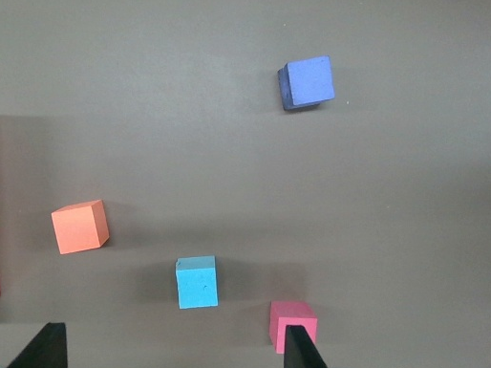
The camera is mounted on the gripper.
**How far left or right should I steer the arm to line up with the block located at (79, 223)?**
163 mm left.

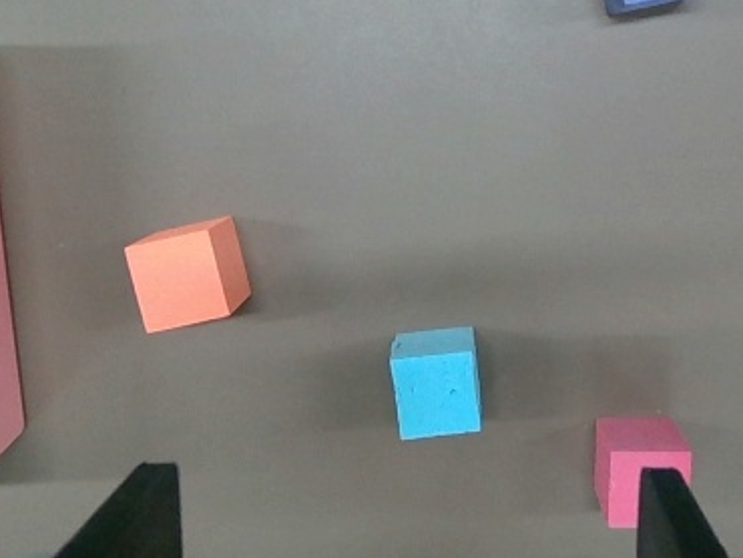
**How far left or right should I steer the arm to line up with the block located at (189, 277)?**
176 mm left.

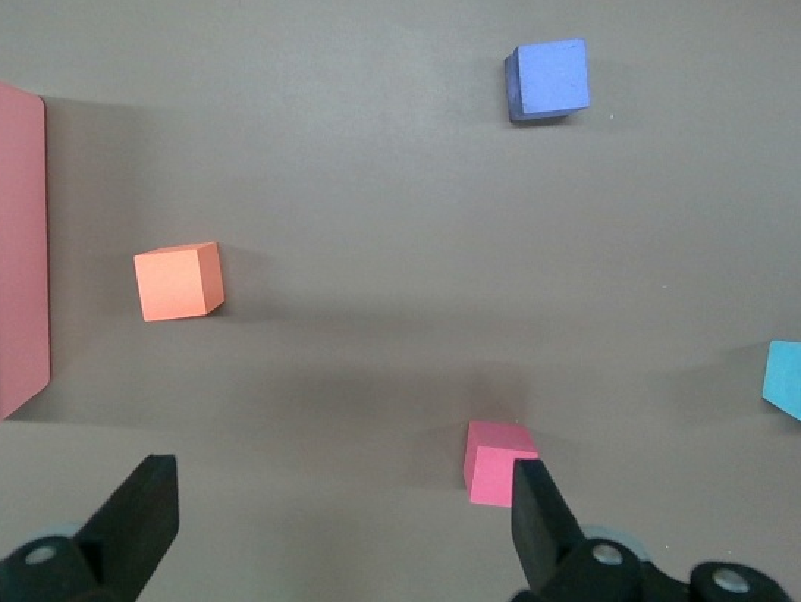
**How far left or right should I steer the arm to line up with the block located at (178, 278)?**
178 mm left.

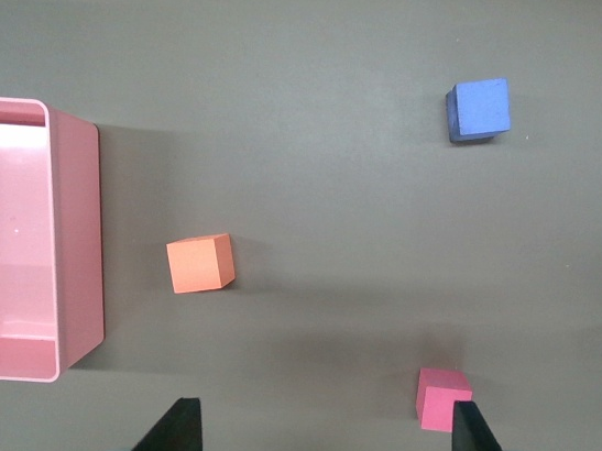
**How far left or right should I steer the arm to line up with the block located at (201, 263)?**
177 mm left.

